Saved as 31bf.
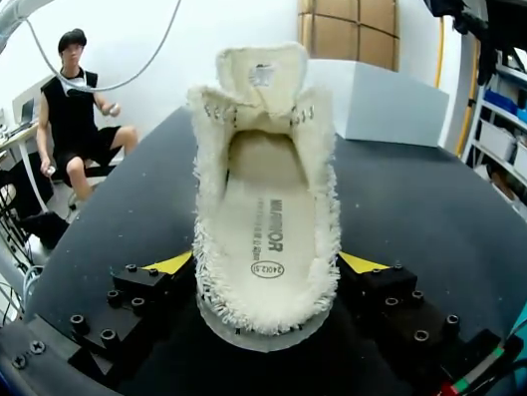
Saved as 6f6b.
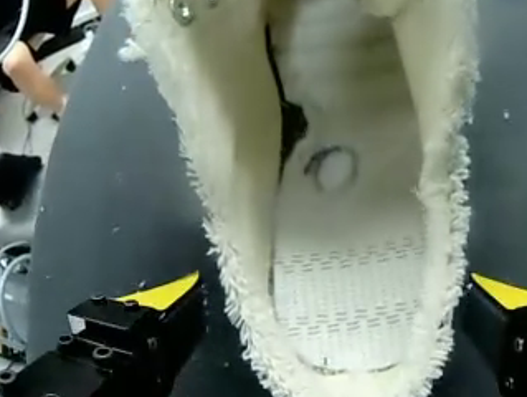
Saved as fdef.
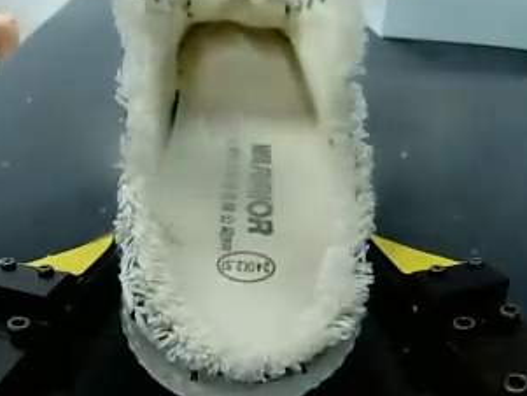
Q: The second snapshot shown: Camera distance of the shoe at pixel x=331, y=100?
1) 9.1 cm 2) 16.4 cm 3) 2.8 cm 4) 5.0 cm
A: 2) 16.4 cm
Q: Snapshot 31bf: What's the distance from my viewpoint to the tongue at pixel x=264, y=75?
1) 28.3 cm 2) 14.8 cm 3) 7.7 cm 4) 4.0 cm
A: 2) 14.8 cm
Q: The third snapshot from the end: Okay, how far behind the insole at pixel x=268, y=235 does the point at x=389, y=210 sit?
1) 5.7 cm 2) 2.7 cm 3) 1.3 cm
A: 1) 5.7 cm
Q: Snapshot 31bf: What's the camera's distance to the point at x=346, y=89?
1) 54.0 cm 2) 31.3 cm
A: 2) 31.3 cm
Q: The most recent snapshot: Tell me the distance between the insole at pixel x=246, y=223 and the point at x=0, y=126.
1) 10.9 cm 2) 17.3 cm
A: 2) 17.3 cm
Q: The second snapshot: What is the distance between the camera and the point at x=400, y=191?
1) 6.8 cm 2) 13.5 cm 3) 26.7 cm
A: 2) 13.5 cm
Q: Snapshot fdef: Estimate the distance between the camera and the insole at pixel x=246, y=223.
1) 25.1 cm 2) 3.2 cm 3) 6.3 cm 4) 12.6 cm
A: 4) 12.6 cm
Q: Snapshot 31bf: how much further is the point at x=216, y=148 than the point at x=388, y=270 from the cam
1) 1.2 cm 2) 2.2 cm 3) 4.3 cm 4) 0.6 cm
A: 3) 4.3 cm
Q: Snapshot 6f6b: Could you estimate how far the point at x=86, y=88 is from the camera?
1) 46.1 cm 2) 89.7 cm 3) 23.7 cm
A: 3) 23.7 cm
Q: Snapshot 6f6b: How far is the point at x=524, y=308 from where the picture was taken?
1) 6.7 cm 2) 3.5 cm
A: 1) 6.7 cm
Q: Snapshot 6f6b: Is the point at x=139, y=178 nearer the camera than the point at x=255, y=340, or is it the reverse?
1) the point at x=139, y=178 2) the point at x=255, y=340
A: 2) the point at x=255, y=340
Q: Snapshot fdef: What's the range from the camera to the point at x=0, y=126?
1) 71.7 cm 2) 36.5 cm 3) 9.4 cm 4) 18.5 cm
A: 4) 18.5 cm
